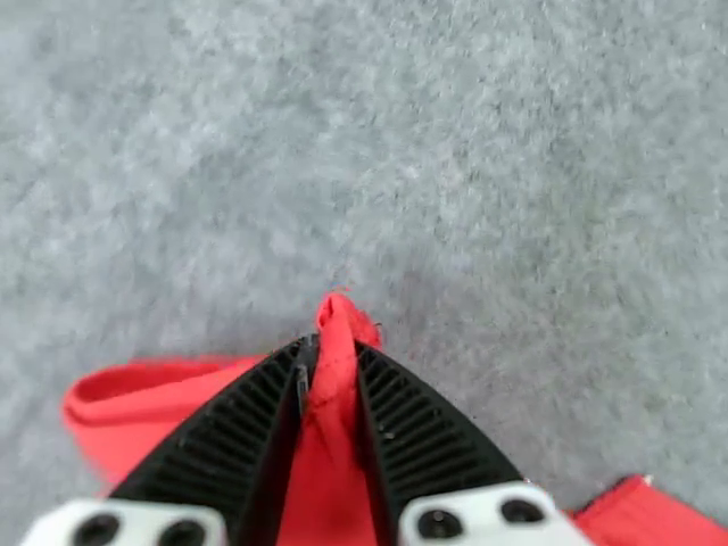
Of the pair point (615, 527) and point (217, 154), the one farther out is point (615, 527).
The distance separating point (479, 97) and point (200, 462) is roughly 6.4 in.
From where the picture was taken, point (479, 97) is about 7.7 in away.
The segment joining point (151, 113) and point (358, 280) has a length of 3.7 in.
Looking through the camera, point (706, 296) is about 8.6 in away.
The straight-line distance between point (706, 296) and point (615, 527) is 4.1 in.
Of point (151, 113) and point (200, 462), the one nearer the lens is point (200, 462).
